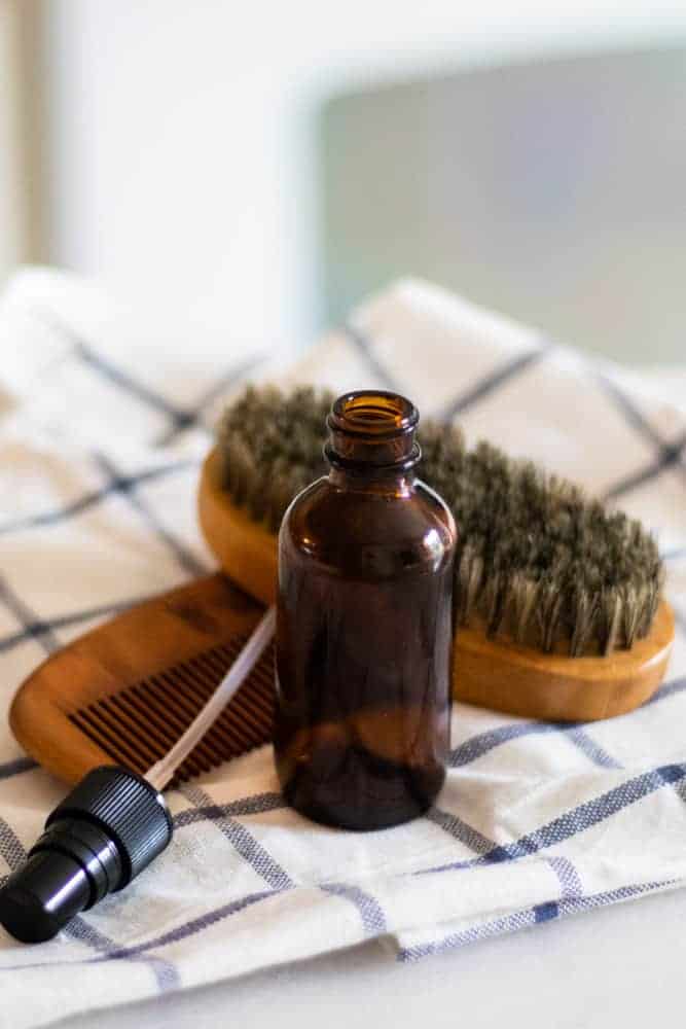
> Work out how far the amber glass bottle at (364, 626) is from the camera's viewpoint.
0.450 m
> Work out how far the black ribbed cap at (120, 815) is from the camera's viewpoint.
0.444 m
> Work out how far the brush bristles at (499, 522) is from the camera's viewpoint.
0.503 m
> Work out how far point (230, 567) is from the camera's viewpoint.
0.544 m
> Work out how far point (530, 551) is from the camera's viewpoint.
0.493 m
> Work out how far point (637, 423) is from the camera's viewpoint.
0.608 m
